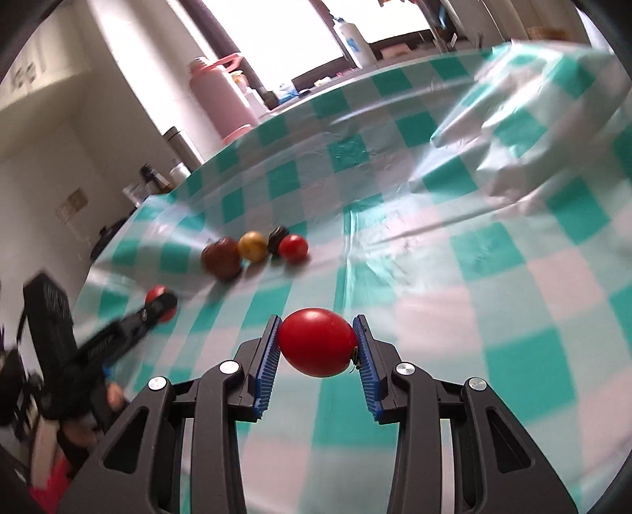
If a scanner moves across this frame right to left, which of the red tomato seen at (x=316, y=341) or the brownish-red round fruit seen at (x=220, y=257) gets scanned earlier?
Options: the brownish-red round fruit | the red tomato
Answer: the red tomato
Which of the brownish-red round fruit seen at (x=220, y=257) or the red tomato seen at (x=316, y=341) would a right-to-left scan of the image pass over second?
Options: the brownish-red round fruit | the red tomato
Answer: the brownish-red round fruit
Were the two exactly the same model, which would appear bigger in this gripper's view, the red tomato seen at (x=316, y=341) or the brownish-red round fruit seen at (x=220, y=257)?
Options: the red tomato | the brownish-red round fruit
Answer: the red tomato
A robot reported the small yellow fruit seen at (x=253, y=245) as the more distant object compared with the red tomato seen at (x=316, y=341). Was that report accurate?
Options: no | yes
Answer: yes
